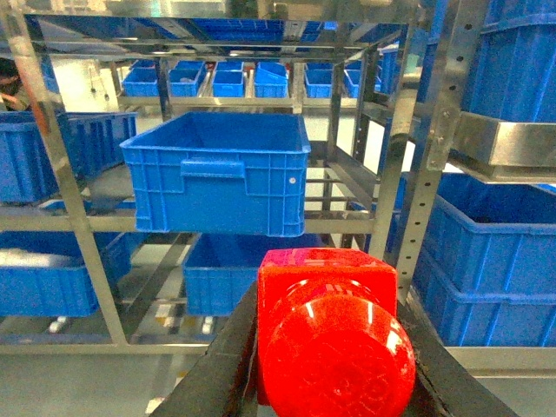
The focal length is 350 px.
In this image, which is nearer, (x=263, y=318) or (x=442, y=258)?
(x=263, y=318)

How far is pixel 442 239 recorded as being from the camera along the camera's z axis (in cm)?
86.0

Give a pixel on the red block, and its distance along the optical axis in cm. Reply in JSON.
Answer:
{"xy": [334, 334], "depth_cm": 6.3}

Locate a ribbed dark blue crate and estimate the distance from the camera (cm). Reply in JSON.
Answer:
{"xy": [221, 170], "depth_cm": 57.3}

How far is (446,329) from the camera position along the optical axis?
0.86m

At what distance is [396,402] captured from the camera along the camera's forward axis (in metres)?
0.06

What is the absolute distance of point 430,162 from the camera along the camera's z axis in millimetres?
710

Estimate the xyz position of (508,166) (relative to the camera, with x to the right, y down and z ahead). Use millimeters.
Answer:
(389, -89, 593)

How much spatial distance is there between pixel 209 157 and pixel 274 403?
545mm

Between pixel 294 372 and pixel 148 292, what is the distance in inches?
48.00

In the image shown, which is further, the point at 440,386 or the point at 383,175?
the point at 383,175

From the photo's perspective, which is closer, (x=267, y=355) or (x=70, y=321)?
(x=267, y=355)

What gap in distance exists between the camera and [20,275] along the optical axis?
3.245 ft

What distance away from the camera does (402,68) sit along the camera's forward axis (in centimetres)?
56.7

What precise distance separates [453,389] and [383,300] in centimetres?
2.0

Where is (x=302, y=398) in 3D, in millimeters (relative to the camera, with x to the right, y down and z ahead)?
(4, 33, 64)

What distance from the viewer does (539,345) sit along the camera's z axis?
0.84m

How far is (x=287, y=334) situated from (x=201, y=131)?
3.034 ft

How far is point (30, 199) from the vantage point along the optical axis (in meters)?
0.79
